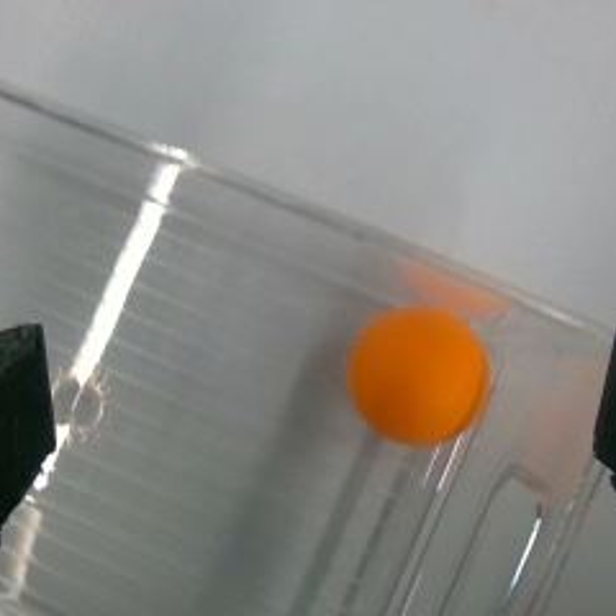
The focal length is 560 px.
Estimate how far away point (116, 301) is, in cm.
19.9
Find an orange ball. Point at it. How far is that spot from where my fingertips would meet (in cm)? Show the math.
Where the fingertips would meet: at (322, 345), depth ≈ 11.4 cm
Orange ball: at (419, 365), depth ≈ 15.2 cm
Ahead = object depth - fingertip depth = 15.2 - 11.4 = 3.8 cm
Right of the fingertips ≈ 3.0 cm
Down from the fingertips ≈ 0.8 cm
Straight-line distance = sqrt(ahead^2 + right^2 + down^2) = sqrt(3.8^2 + 3.0^2 + 0.8^2) = 4.9 cm
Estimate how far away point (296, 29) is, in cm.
19.8
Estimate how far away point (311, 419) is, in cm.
19.3
